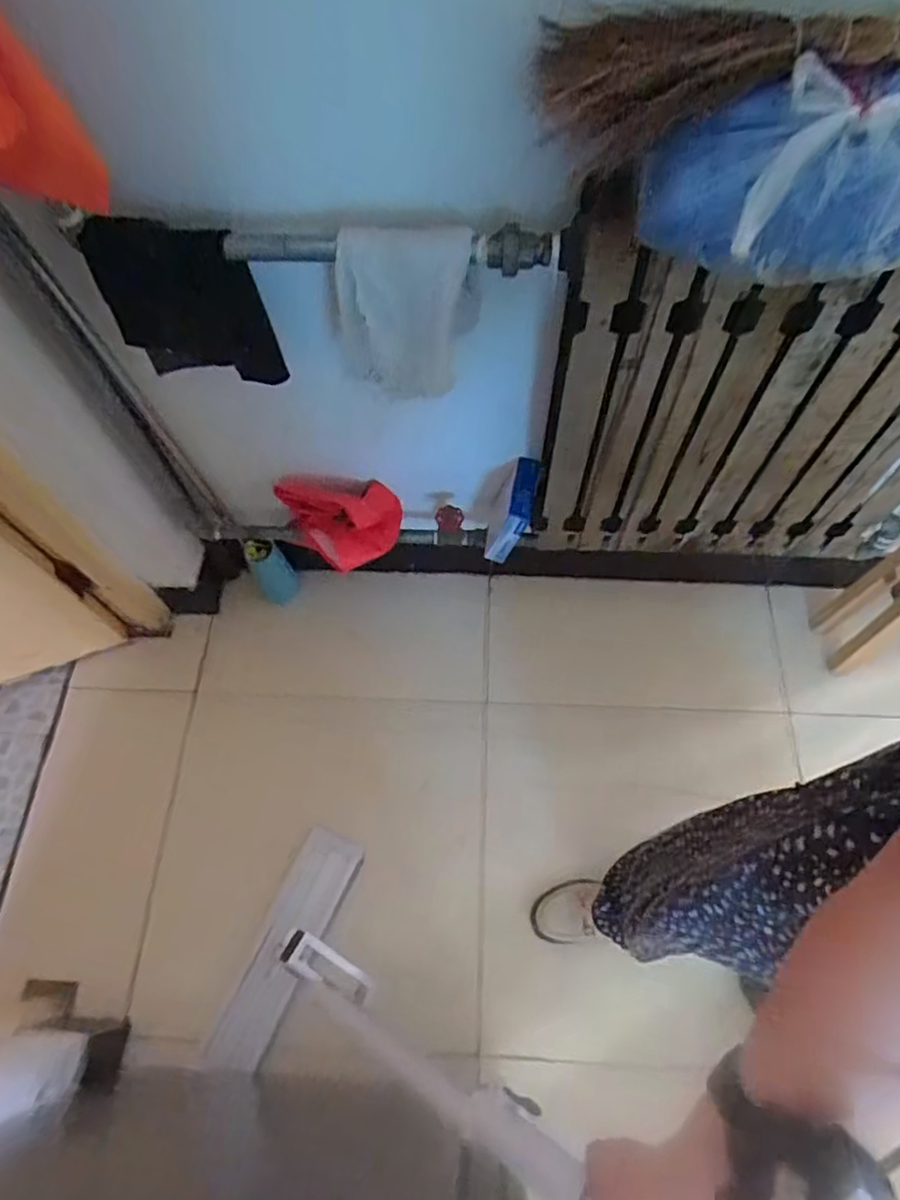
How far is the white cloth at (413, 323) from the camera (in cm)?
76.5
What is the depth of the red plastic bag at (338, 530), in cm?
116.8
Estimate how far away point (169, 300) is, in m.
0.768
